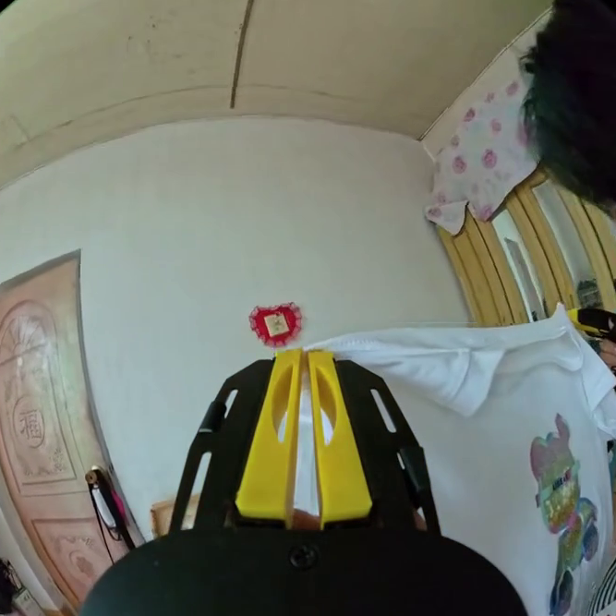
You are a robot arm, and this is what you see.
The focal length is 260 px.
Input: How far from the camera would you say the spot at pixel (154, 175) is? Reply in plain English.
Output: Somewhere near 5.9 feet.
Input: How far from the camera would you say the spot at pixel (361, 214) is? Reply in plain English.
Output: Somewhere near 7.3 feet.
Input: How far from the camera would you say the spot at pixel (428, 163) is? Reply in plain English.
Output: Somewhere near 9.6 feet.
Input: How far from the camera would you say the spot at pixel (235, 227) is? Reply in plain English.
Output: Somewhere near 6.0 feet.
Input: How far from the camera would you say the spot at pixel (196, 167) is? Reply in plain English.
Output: Somewhere near 6.3 feet.
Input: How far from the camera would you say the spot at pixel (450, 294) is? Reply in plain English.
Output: Somewhere near 7.5 feet.
